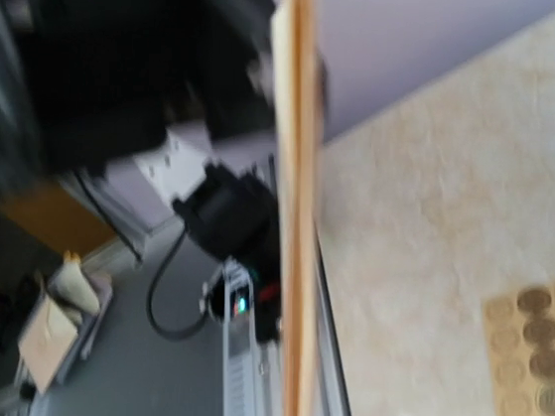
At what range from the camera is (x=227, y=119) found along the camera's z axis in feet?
0.547

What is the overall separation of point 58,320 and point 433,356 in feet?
1.927

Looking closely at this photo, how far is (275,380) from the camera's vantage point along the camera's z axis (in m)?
0.475

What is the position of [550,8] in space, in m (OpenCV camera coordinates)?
(0.361, -0.263, 0.591)

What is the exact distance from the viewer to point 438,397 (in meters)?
0.372

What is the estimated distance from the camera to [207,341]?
571mm

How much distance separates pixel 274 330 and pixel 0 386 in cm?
263.4

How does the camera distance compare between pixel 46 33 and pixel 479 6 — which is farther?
pixel 479 6

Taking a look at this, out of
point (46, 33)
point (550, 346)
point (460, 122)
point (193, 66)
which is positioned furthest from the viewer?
point (460, 122)

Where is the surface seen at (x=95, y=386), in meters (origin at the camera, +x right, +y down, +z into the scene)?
(-0.244, 0.240, 0.641)

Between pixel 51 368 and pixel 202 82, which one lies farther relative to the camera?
pixel 51 368

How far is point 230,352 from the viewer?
0.536m

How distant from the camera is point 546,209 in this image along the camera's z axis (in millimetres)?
414

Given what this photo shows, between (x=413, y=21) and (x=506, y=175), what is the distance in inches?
10.10

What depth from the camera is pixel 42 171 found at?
15.0 centimetres

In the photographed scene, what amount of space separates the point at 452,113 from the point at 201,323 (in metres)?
0.386

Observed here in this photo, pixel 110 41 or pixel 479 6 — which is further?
pixel 479 6

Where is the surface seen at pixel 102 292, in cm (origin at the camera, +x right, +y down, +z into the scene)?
(-27.0, 13.1, 75.7)

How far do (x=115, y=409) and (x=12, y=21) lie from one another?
561 mm

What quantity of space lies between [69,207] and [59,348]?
2.932 ft

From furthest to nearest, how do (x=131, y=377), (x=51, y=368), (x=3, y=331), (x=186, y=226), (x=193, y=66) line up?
(x=3, y=331) > (x=51, y=368) > (x=131, y=377) > (x=186, y=226) > (x=193, y=66)

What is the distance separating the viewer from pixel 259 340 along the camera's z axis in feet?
1.680

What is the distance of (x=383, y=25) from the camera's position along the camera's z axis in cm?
61.1
